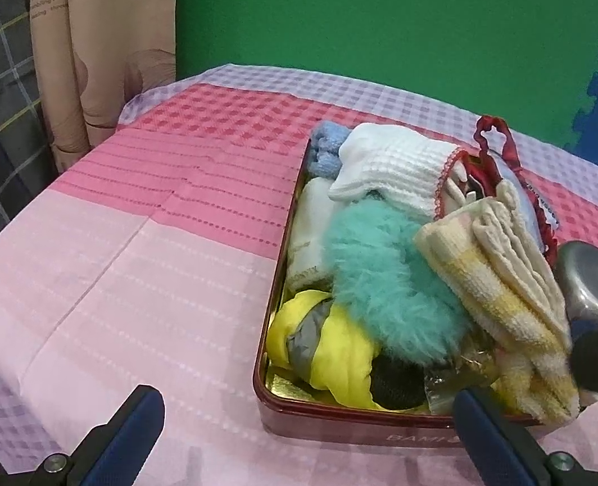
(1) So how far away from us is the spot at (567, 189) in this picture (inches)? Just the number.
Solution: 14.5
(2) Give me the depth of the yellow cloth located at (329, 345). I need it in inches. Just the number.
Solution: 5.6
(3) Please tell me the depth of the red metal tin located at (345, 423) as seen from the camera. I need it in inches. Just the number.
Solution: 5.2
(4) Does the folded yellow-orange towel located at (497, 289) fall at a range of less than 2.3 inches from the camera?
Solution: nope
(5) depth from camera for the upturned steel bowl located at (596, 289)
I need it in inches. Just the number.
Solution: 7.4
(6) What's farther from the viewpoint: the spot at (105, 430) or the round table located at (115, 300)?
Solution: round table located at (115, 300)
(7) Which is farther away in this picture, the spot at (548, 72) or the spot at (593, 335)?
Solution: spot at (548, 72)
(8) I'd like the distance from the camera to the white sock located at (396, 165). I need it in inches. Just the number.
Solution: 7.0
